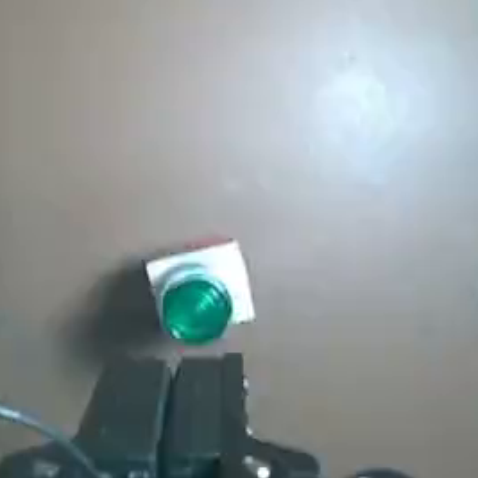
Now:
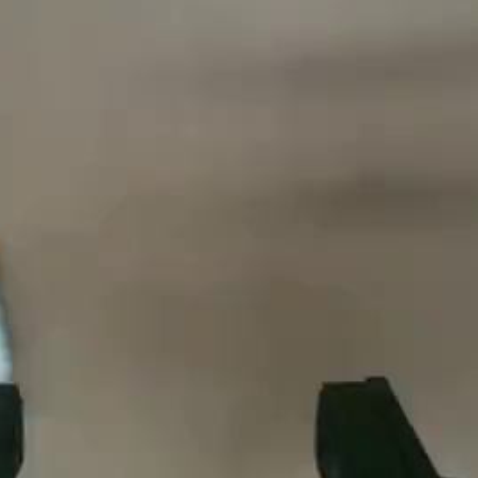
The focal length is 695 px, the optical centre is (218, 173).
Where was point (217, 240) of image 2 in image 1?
out of view
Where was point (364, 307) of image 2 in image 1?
out of view
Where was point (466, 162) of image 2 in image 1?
out of view
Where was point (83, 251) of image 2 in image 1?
out of view
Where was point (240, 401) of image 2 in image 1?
out of view
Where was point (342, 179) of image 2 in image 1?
out of view
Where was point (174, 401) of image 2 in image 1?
out of view
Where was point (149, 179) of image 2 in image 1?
out of view
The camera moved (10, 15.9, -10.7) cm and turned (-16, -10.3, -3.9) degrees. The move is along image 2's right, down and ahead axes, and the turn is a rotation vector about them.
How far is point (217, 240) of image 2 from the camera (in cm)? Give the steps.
In image 1: out of view, so can't triangulate
Depth ≈ 49.2 cm
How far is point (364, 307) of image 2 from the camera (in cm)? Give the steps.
In image 1: out of view, so can't triangulate
Depth ≈ 48.6 cm
